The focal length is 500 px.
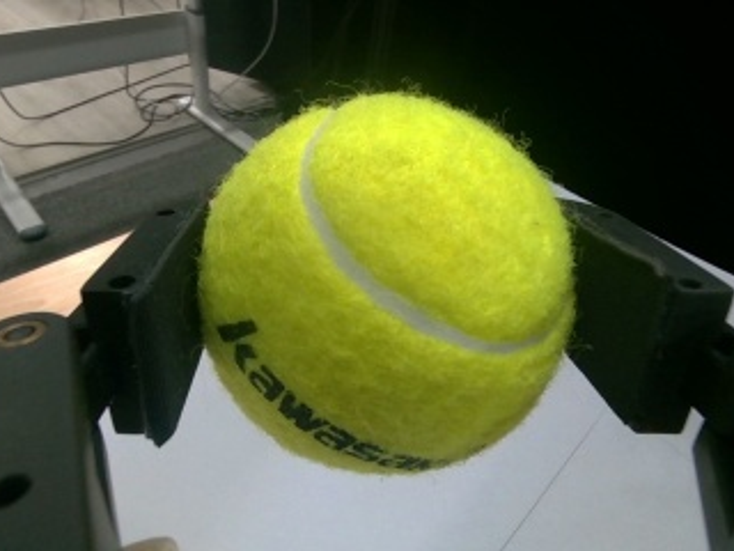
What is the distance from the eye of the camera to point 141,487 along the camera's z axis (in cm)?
26.7

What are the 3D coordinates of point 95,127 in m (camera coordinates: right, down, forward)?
(-1.019, -0.555, 1.804)

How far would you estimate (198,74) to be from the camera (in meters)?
1.828

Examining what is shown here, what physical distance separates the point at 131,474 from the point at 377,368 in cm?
26.1

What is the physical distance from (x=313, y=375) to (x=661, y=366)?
0.055 meters

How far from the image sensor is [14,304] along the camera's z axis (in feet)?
1.233

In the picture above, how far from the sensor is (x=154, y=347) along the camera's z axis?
0.077 meters

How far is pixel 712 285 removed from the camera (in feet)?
0.253

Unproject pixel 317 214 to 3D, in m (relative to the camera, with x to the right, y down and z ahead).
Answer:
(-0.007, -0.009, 0.070)

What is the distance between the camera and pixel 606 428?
1.154ft

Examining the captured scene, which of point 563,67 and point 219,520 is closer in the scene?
point 219,520

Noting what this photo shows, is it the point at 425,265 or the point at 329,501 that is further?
the point at 329,501

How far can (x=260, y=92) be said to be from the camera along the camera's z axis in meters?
2.160

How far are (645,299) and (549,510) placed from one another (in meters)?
0.266

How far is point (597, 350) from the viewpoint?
0.096 m

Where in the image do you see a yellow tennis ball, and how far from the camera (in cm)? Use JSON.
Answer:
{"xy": [381, 283], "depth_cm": 6.9}

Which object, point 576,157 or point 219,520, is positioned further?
point 576,157

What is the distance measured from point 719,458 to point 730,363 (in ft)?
0.045
